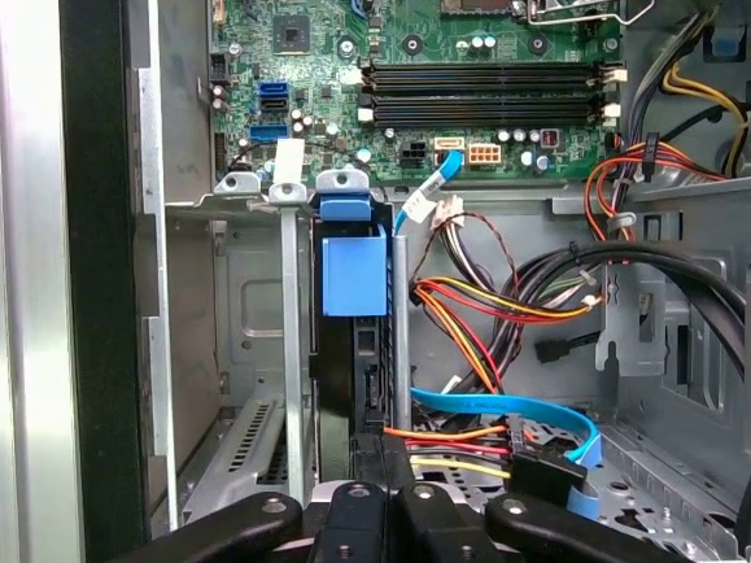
width of the blue latch seen at [354, 262] ... 2 centimetres
the green motherboard seen at [314, 18] / the blue latch seen at [354, 262] distance ... 20 centimetres
depth of the green motherboard seen at [314, 18] ... 30 centimetres
